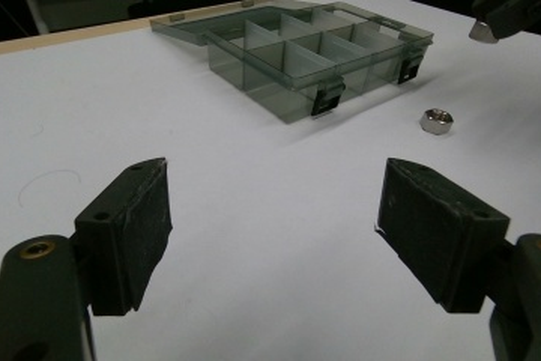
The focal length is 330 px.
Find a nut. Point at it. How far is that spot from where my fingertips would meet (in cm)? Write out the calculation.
Where the fingertips would meet: at (270, 166), depth ≈ 10.8 cm
Nut: at (435, 122), depth ≈ 27.2 cm
Ahead = object depth − fingertip depth = 27.2 − 10.8 = 16.4 cm
Right of the fingertips ≈ 14.6 cm
Down from the fingertips ≈ -4.4 cm
Distance = √(ahead² + right² + down²) = √(16.4² + 14.6² + (-4.4)²) = 22.4 cm
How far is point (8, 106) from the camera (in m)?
0.27
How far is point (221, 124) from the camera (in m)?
0.27
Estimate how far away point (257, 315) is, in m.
0.16
